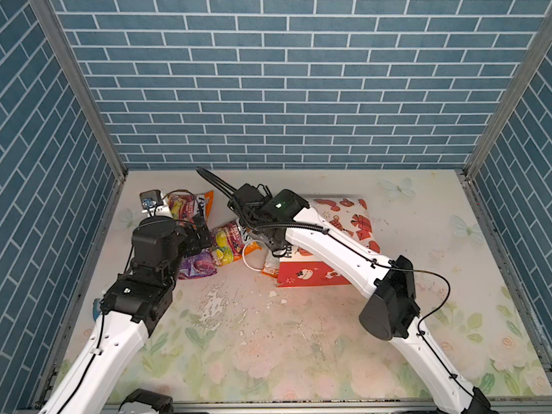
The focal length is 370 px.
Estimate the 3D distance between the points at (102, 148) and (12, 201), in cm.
44.1
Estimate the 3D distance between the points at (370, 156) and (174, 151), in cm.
66.0
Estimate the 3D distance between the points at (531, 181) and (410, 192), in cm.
33.2
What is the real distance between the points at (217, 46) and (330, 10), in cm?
29.9
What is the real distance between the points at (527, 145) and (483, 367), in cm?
59.8
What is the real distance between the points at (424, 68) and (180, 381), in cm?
99.8
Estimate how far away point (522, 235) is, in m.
1.024
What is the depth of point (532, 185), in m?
0.980
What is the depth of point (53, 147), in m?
0.931
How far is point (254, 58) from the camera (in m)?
0.976
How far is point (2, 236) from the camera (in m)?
0.745
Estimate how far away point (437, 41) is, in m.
0.942
